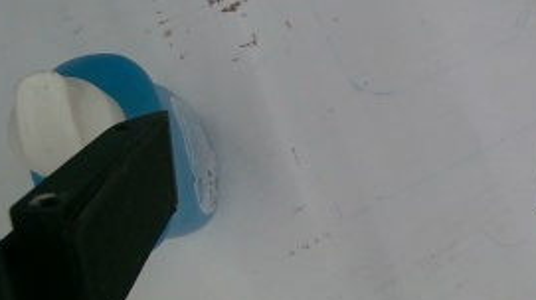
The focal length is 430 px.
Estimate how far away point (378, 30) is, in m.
0.357
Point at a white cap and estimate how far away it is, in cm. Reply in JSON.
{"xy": [66, 111], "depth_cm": 13.0}
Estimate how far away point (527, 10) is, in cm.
37.4
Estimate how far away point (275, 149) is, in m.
0.330
